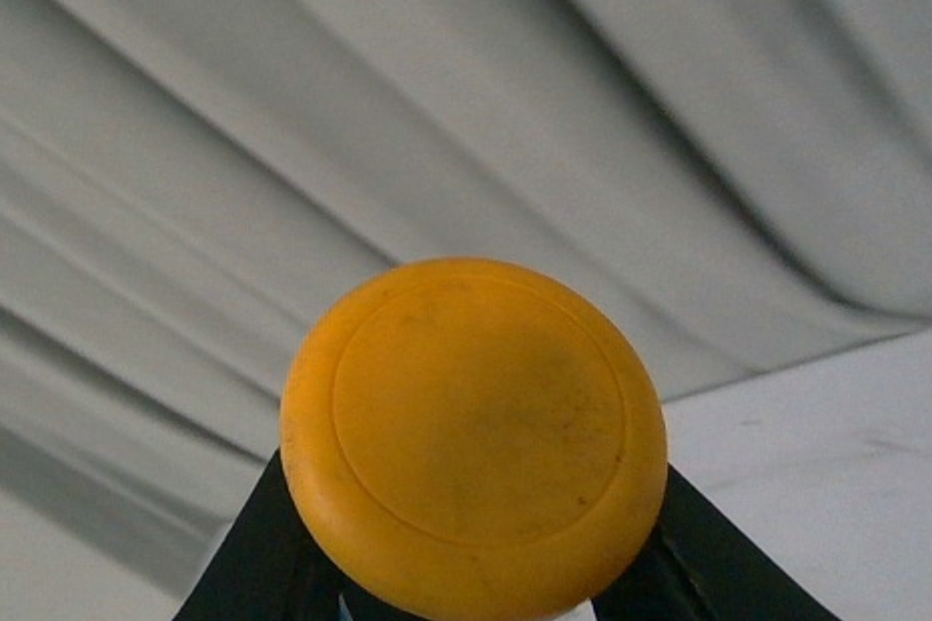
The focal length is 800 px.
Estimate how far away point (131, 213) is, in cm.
48.4
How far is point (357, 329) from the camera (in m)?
0.077
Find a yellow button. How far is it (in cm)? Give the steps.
Position in the image: (476, 461)
Opposite edges: (281, 442), (664, 442)
Size in pixels = 664 - 281 = 383 px
Physical size ≈ 3.5 cm
Distance from the camera = focal length * physical size / size in pixels = 800 * 3.5 / 383 = 7.3 cm
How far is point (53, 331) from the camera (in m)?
0.637
